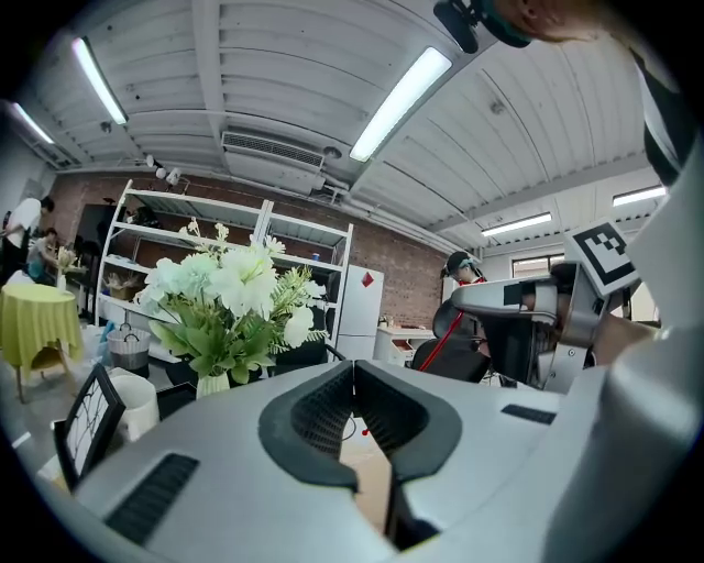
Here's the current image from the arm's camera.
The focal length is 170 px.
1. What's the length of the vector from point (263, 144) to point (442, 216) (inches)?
Around 119 in
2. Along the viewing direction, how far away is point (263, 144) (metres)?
Around 1.45 m
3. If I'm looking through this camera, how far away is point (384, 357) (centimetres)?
Around 220 cm
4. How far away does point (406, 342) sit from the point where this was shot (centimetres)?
Around 227 cm
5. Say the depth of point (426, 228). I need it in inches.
Around 128 in
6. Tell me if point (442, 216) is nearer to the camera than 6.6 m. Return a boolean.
True
